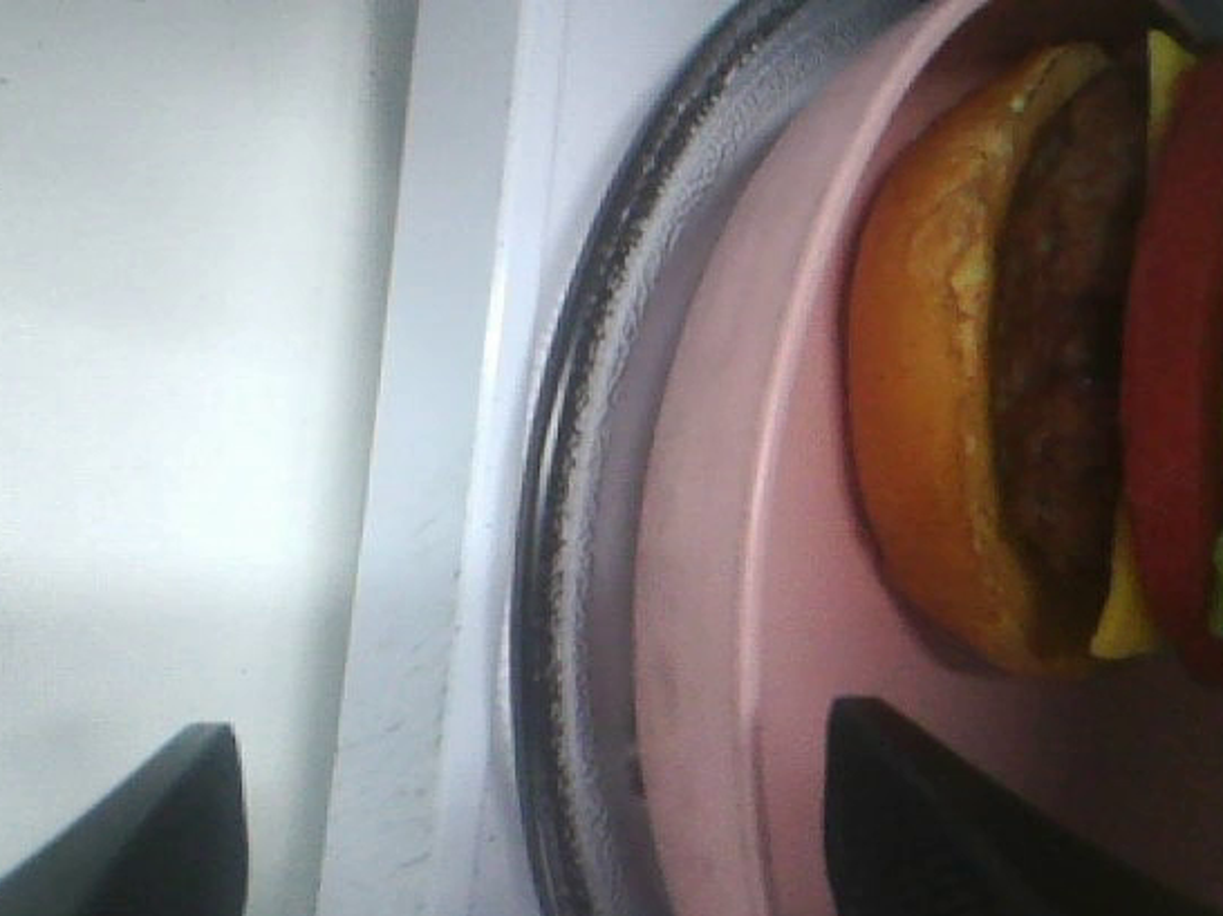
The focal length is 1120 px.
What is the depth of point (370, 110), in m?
0.193
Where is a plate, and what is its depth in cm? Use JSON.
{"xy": [747, 675], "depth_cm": 13.4}
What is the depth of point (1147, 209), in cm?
16.0
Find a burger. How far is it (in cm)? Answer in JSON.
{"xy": [1027, 361], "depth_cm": 17.0}
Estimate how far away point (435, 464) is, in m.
0.160
